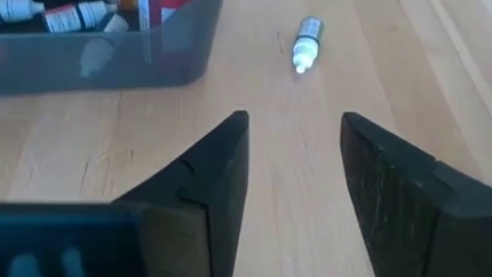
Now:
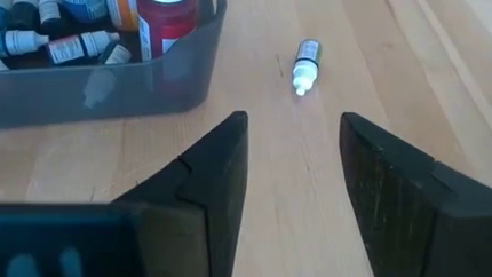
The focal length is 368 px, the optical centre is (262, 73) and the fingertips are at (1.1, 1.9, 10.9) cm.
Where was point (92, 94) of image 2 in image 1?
[88, 63]
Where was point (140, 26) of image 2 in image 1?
out of view
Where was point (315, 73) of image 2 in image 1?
[316, 51]
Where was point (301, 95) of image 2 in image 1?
[301, 73]
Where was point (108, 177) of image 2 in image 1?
[103, 148]
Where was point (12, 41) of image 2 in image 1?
[5, 7]
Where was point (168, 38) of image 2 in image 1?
[168, 7]
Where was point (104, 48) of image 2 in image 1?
[101, 19]
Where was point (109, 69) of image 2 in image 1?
[106, 38]
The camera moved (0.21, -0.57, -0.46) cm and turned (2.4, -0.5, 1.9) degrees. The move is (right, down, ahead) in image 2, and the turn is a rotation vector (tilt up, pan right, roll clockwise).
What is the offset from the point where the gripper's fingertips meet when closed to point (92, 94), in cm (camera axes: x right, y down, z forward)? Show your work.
In image 1: (88, 63)
Lens distortion: small
With the camera's turn undone = (88, 63) rotated by (-2.4, 0.5, -1.9) degrees = (92, 84)
Shift in y = 84 - 94 = -10 px
Pixels from centre = 84 - 73 = 11 px
Depth = (focal length · move down - pixels from centre · move ahead) / shift = (368 · (-0.57) - 11 · (-0.46)) / (-10) = (-209.76 - (-5.06)) / (-10) = -204.7 / (-10) = 20.5 cm
Right of the camera = (x - centre x) · depth / focal length = (92 - 262) · 20.5 / 368 = -9.5 cm
Down from the camera = (y - centre y) · depth / focal length = (94 - 73) · 20.5 / 368 = 1.2 cm
Offset = (right, down, depth) - fingertips = (-9.5, 1.2, 20.5) - (1.1, 1.9, 10.9) = (-10.6, -0.7, 9.6) cm
Between the fingers? no
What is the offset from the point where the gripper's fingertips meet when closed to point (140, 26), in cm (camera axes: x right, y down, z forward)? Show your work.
In image 1: out of view, so can't triangulate
Depth by eye ≈ 21.4 cm
Right of the camera = (x - centre x) · depth / focal length = (140 - 262) · 21.4 / 368 = -7.1 cm
Down from the camera = (y - centre y) · depth / focal length = (26 - 73) · 21.4 / 368 = -2.7 cm
Offset = (right, down, depth) - fingertips = (-7.1, -2.7, 21.4) - (1.1, 1.9, 10.9) = (-8.2, -4.6, 10.5) cm
Between the fingers? no
